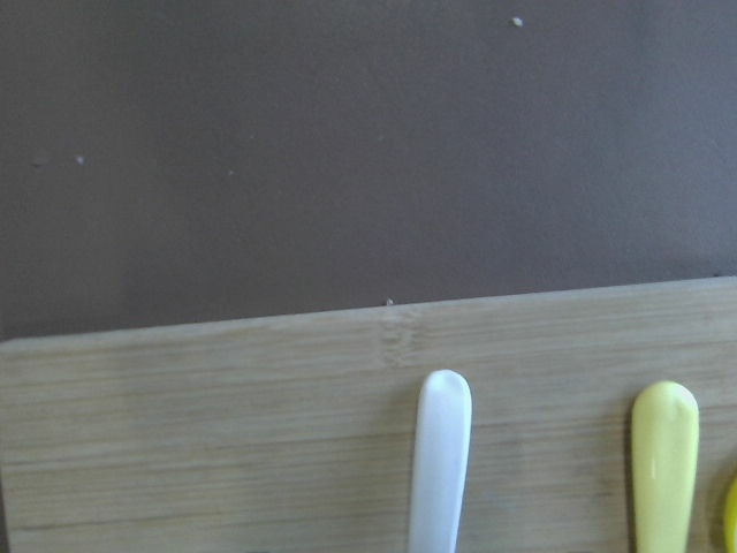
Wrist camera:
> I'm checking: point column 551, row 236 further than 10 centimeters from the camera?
Yep
